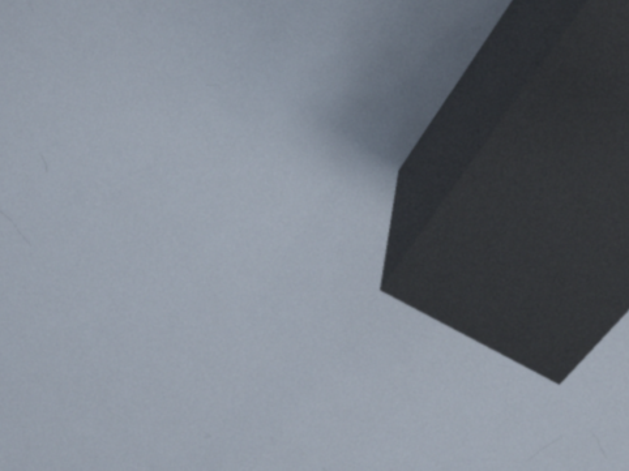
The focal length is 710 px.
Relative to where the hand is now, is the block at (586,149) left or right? The answer is right.
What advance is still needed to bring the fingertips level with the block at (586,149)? Something like 54 mm.
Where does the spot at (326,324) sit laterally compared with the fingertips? 26 mm to the left.
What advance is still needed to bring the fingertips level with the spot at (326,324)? 114 mm.
